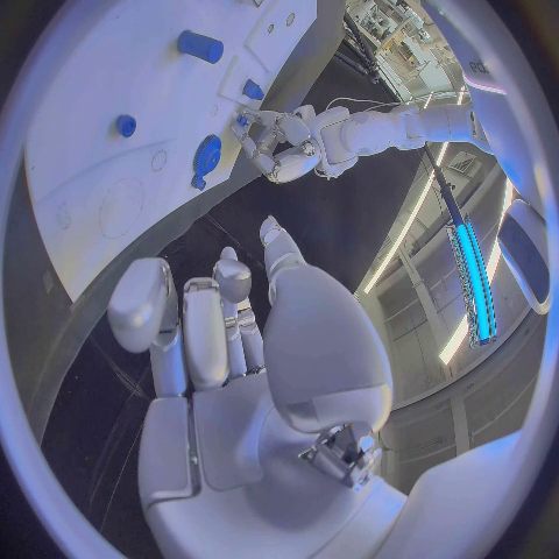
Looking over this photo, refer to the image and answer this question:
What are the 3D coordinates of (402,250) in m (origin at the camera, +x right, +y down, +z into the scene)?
(2.214, -0.384, 2.150)

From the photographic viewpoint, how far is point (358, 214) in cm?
100.8

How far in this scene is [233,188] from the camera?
0.498 m

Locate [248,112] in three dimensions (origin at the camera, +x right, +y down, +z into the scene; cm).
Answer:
(-4.3, -23.3, 21.4)

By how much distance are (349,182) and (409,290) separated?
89.75 inches

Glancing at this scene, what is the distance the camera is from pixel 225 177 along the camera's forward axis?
0.378 metres

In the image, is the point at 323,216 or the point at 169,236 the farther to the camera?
the point at 323,216

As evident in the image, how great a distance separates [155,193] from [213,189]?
0.685 feet

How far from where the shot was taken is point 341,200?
979mm

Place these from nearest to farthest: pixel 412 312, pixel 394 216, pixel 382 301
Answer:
pixel 394 216
pixel 412 312
pixel 382 301

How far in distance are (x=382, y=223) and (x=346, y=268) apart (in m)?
0.417

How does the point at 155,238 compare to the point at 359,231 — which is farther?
the point at 359,231

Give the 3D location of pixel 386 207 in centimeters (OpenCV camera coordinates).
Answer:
(84.9, -42.9, 96.1)

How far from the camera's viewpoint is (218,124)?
0.657 ft

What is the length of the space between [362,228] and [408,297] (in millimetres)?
2033

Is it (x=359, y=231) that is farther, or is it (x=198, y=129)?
(x=359, y=231)

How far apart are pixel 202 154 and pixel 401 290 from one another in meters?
3.181

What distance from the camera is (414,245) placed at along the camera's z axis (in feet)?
6.810

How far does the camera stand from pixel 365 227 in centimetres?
104.2

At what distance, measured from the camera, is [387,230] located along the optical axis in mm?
1021

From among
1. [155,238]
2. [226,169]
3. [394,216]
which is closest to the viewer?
[155,238]

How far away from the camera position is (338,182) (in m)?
0.920

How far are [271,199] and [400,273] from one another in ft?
9.010
